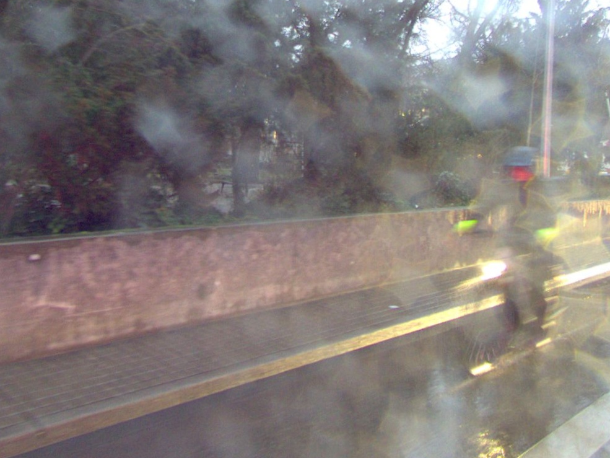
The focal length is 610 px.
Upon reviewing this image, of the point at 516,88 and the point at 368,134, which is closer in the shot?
the point at 368,134

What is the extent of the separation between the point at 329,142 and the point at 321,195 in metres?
0.73

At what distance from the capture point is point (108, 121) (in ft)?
19.6

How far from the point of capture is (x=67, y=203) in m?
6.10

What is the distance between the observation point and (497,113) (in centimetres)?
2101

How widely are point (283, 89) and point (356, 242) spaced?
10.2ft

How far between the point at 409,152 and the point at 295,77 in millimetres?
3215

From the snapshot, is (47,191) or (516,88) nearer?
(47,191)

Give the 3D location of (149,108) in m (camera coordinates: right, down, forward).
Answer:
(-1.57, -1.17, 6.04)

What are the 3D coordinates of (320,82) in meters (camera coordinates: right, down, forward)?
(0.22, -2.10, 9.20)

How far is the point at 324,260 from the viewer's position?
22.0 feet

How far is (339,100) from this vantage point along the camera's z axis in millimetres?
8956

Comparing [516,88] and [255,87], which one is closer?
[255,87]

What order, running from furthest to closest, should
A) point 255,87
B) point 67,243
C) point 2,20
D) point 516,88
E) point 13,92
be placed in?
point 516,88
point 255,87
point 2,20
point 67,243
point 13,92

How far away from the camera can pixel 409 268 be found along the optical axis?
8.05m

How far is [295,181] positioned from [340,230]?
2290 mm

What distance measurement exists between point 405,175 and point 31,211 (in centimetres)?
624

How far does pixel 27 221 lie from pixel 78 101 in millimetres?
1702

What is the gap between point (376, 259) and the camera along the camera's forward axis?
7.46 metres

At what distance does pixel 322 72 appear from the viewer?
319 inches

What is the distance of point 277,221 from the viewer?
8.39m

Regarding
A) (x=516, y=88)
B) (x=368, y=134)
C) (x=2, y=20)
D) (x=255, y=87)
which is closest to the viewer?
(x=2, y=20)

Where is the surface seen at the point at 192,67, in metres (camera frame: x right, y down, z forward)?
(-1.45, -2.03, 7.84)
